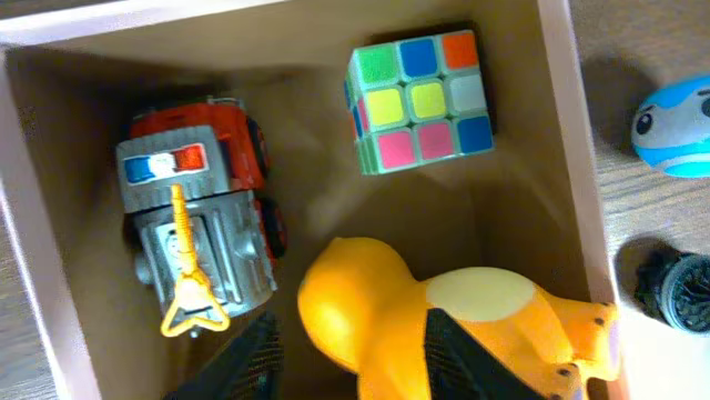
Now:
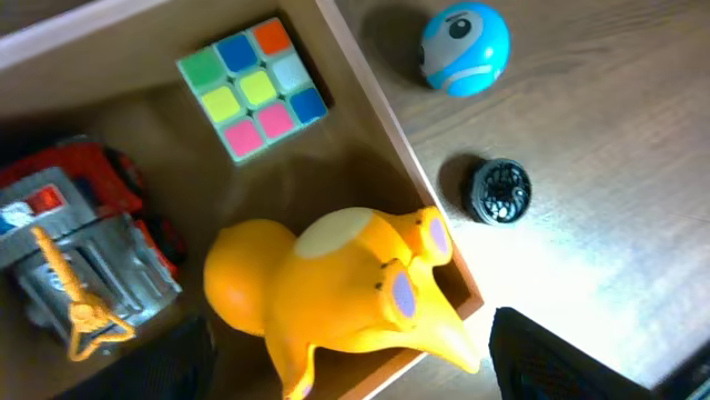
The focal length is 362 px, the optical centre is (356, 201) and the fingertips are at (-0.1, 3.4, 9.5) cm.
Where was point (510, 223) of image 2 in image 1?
[700, 333]
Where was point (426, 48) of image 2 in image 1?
[657, 117]
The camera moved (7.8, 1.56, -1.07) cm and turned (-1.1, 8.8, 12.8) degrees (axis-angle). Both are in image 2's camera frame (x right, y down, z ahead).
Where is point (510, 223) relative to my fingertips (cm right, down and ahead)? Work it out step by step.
Match in image 1: (700, 333)
Lens distortion: small
Corrected for the turn = (700, 333) rotated by (1.1, -8.8, -12.8) degrees = (622, 246)
Disparity in x = 622 - 510 = 112 px
Pixels from centre = 622 - 356 = 266 px
Depth = (focal length × move right - pixels from centre × move ahead) / disparity = (362 × 7.8 - 266 × (-1.07)) / 112 = (2823.6 - (-284.62)) / 112 = 3108.22 / 112 = 27.8 cm
Right of the camera = (x - centre x) × depth / focal length = (510 - 356) × 27.8 / 362 = 11.8 cm
Down from the camera = (y - centre y) × depth / focal length = (223 - 201) × 27.8 / 362 = 1.7 cm
From the fingertips = (right, down, depth) - fingertips = (11.8, 1.7, 27.8) - (-0.1, 3.4, 9.5) = (11.9, -1.7, 18.3) cm
Would the fingertips close on that exact spot? no
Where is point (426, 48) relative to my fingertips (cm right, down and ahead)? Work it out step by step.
Match in image 1: (657, 117)
Lens distortion: small
Corrected for the turn = (657, 117) rotated by (1.1, -8.8, -12.8) degrees = (552, 66)
Disparity in x = 552 - 426 = 126 px
Pixels from centre = 552 - 356 = 196 px
Depth = (focal length × move right - pixels from centre × move ahead) / disparity = (362 × 7.8 - 196 × (-1.07)) / 126 = (2823.6 - (-209.72)) / 126 = 3033.32 / 126 = 24.1 cm
Right of the camera = (x - centre x) × depth / focal length = (426 - 356) × 24.1 / 362 = 4.7 cm
Down from the camera = (y - centre y) × depth / focal length = (48 - 201) × 24.1 / 362 = -10.2 cm
From the fingertips = (right, down, depth) - fingertips = (4.7, -10.2, 24.1) - (-0.1, 3.4, 9.5) = (4.8, -13.6, 14.6) cm
Would the fingertips close on that exact spot? no
